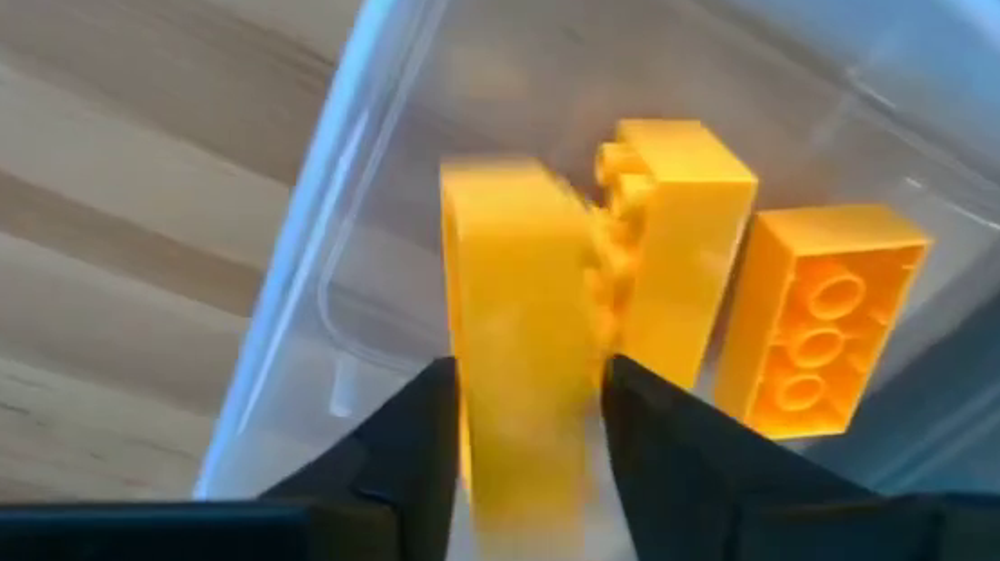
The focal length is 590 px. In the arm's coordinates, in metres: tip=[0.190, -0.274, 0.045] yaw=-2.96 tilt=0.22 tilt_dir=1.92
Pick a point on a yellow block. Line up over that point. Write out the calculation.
Yellow block: pixel (535, 395)
Going straight down, the gripper lands at: (536, 382)
Error right in the picture ≈ -0.001 m
Error up in the picture ≈ 0.001 m
Picture right, in the arm's axes = (cos(yaw), sin(yaw)) = (cos(-2.96), sin(-2.96)) = (-0.984, -0.181)
Picture up, in the arm's axes = (-sin(yaw), cos(yaw)) = (0.181, -0.984)
Move = error right · picture right + error up · picture up = -0.001 · (-0.984, -0.181) + 0.001 · (0.181, -0.984) = (0.001, -0.001) m
Goal = tip + move = (0.190, -0.274) + (0.001, -0.001) = (0.191, -0.275) m
Distance to move = √(0.001² + (-0.001)²) = 0.001 m
Already lined up (within 0.02 m)? 0.001 < 0.02, so yes
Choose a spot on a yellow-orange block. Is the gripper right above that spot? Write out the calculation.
Yellow-orange block: pixel (833, 260)
Going straight down, the gripper lands at: (536, 382)
Error right in the picture ≈ 0.071 m
Error up in the picture ≈ 0.006 m
Picture right, in the arm's axes = (cos(yaw), sin(yaw)) = (cos(-2.96), sin(-2.96)) = (-0.984, -0.181)
Picture up, in the arm's axes = (-sin(yaw), cos(yaw)) = (0.181, -0.984)
Move = error right · picture right + error up · picture up = 0.071 · (-0.984, -0.181) + 0.006 · (0.181, -0.984) = (-0.069, -0.019) m
Goal = tip + move = (0.190, -0.274) + (-0.069, -0.019) = (0.121, -0.293) m
Distance to move = √((-0.069)² + (-0.019)²) = 0.072 m
Lined up (within 0.02 m)? 0.072 ≥ 0.02, so no
